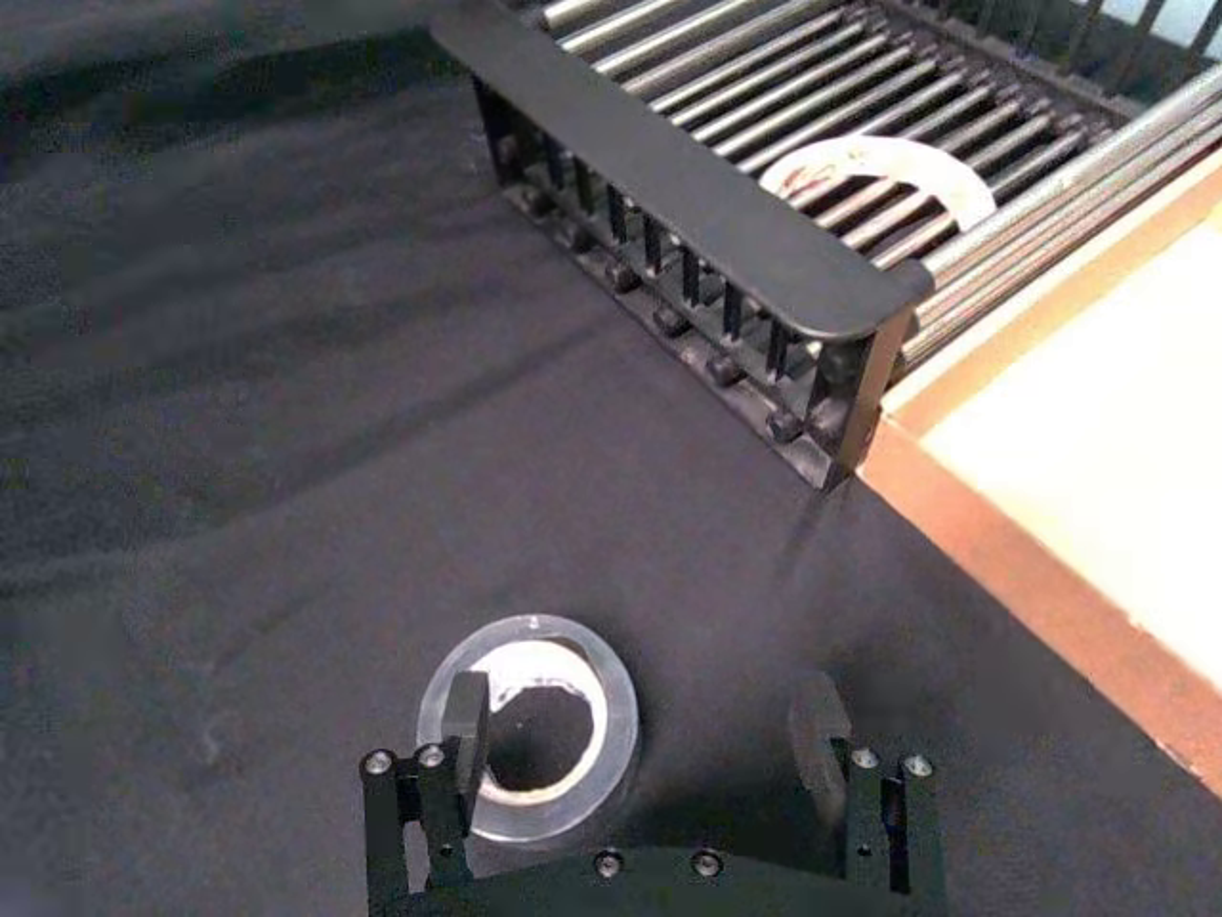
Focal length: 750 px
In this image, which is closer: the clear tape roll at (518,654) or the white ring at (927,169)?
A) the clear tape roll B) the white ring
A)
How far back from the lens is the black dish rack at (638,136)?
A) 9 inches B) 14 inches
A)
